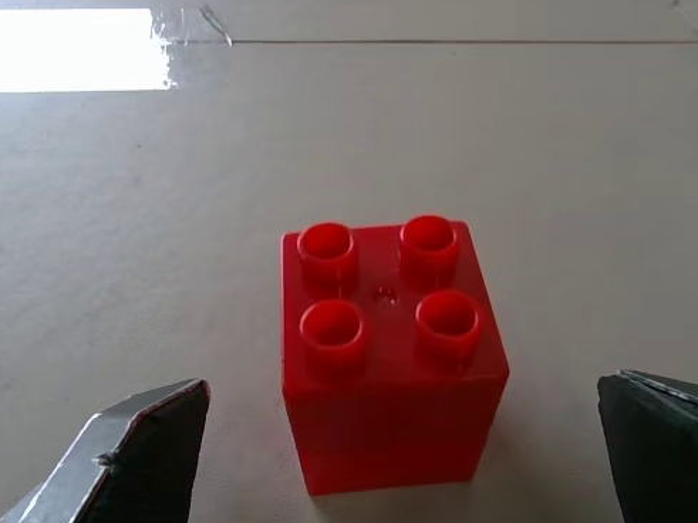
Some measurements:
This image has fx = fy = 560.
Jaw opening for the red cube seen at (395,361), in centimetres? Number only.
3.2
What does the red cube seen at (395,361) measure lengthwise, in centimetres? Number only.
4.6
